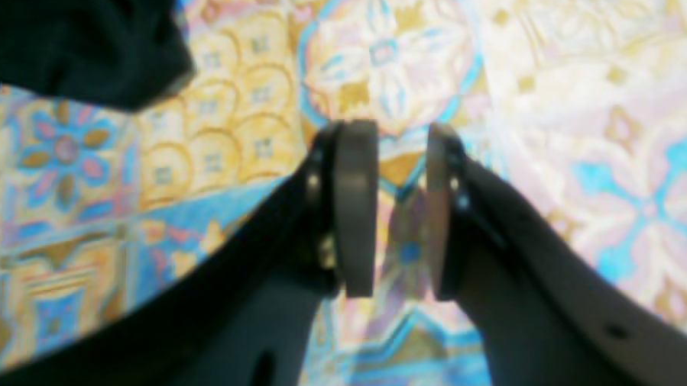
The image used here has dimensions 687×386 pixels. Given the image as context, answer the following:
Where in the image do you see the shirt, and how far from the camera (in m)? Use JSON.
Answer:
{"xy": [95, 14], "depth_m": 0.235}

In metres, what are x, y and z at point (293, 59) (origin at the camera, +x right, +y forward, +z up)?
(-0.023, 0.197, 0.063)

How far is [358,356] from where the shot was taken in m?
0.166

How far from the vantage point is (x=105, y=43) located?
23.0cm

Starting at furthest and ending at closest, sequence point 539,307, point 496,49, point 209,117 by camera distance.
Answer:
point 209,117, point 496,49, point 539,307

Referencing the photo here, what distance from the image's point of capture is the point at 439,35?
171 mm

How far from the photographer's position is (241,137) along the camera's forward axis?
0.202 metres

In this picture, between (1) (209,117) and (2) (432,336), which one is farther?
(1) (209,117)

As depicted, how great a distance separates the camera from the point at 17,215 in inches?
9.69

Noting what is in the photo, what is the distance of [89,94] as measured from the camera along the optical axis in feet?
0.762

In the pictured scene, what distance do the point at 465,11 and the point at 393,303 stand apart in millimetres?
123

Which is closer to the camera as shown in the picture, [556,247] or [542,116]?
[556,247]

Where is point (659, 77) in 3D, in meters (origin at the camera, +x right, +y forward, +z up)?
(0.115, 0.137, 0.042)

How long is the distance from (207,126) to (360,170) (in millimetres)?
141

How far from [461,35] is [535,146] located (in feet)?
0.185

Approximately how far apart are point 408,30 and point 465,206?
11.9 cm

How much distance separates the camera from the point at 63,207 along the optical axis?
23.6cm

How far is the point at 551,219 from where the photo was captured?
0.477 feet
